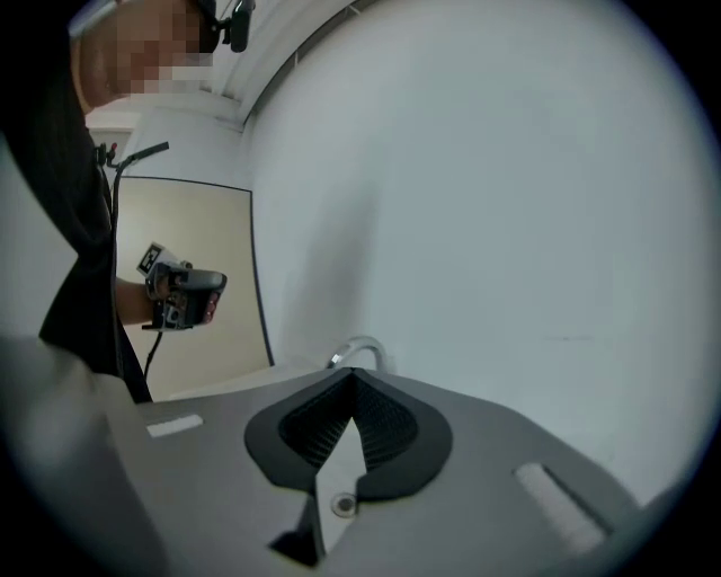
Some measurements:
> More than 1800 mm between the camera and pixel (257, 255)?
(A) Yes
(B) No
B
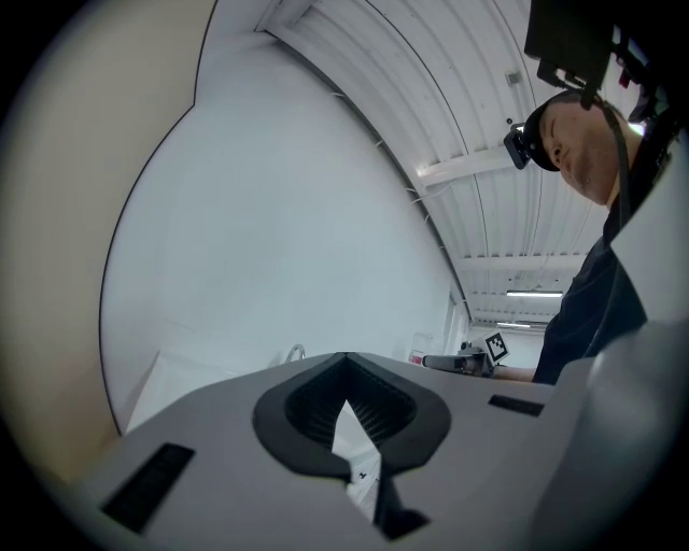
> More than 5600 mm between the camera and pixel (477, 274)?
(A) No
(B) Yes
A
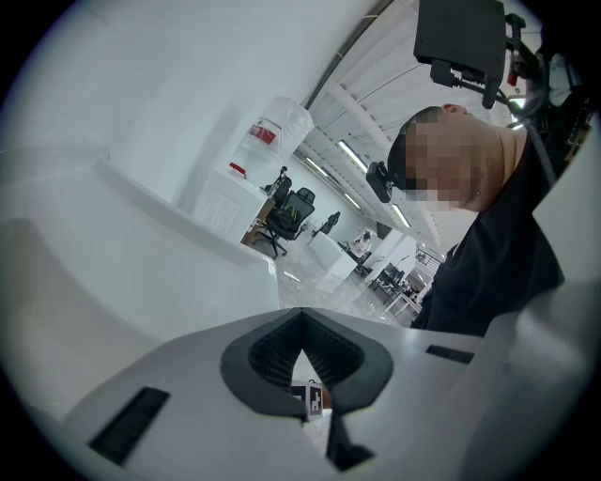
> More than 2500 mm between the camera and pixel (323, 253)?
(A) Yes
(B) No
A
